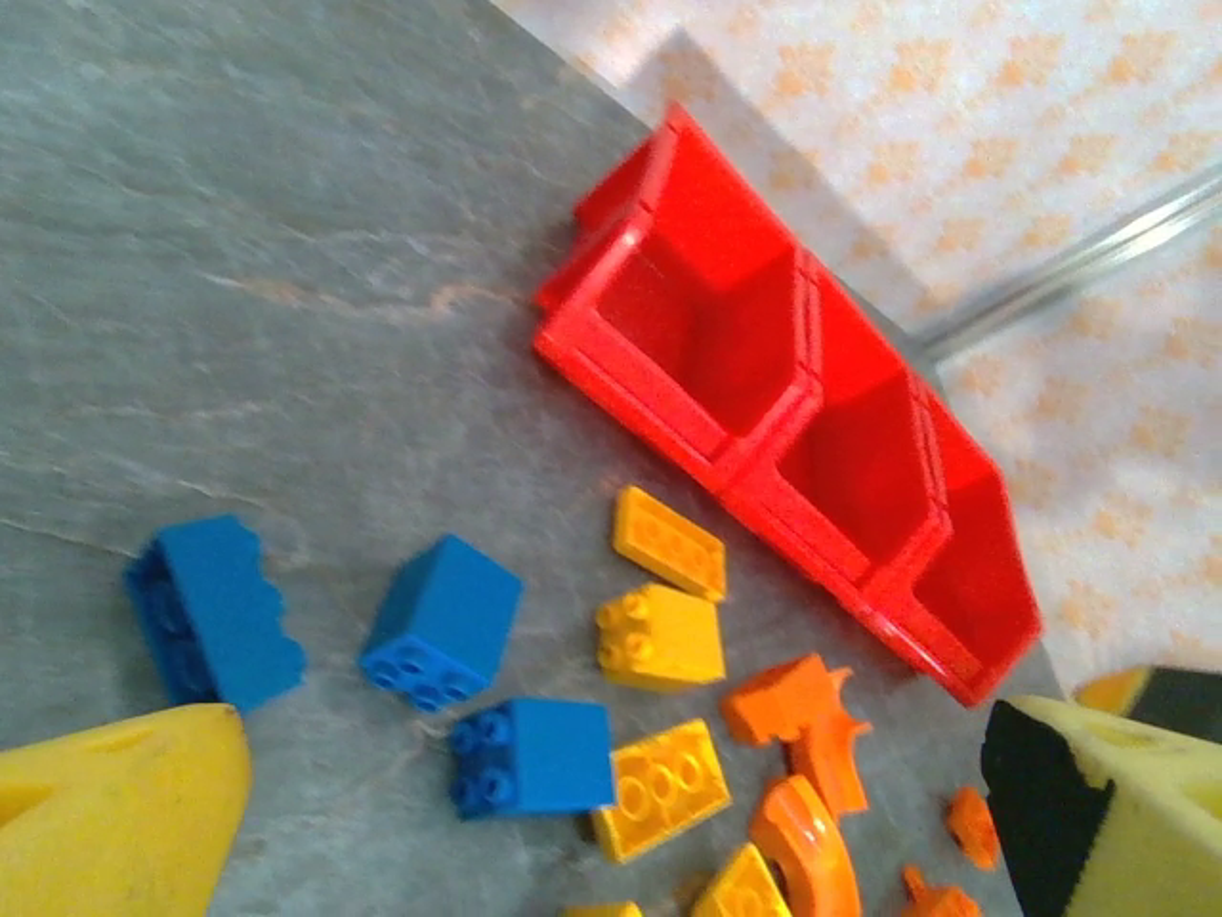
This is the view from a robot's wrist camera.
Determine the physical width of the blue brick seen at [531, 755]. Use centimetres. 3.3cm.
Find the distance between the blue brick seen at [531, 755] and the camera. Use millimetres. 223mm.
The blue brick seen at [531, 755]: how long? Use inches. 1.9in.
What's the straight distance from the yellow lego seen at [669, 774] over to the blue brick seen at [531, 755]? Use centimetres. 7.1cm.
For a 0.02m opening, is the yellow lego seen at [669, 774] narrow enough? No.
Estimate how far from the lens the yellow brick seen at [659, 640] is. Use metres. 0.285m.
